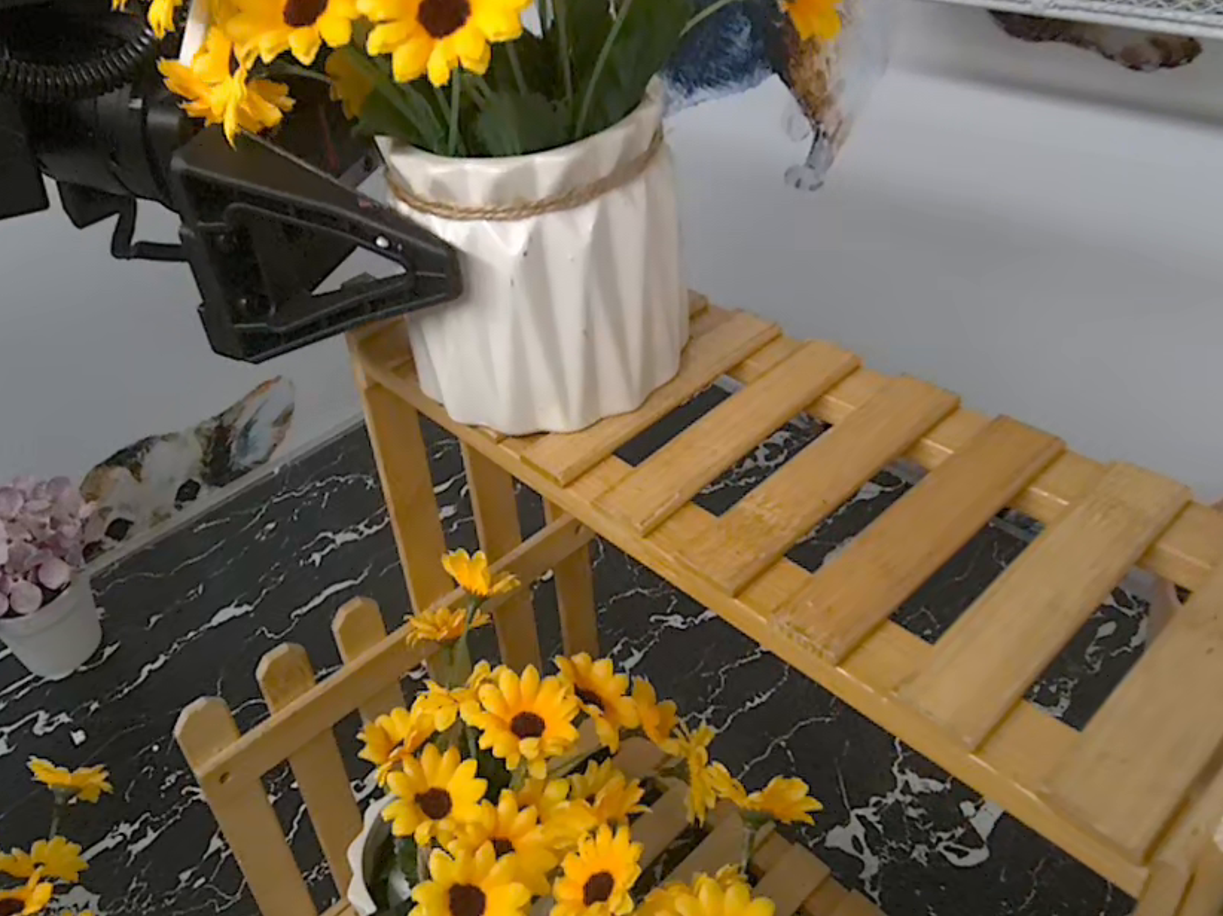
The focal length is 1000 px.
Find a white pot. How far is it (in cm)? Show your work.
Location: (561, 332)
Endpoints: (527, 155), (568, 428)
Apparent size = sqrt((568 - 527)^2 + (428 - 155)^2) = 276 px
Real size ≈ 7.7 cm
Distance = focal length * real size / apparent size = 1000 * 7.7 / 276 = 27.9 cm
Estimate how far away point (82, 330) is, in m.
0.736
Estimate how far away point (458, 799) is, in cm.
35.6
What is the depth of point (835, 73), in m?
0.630
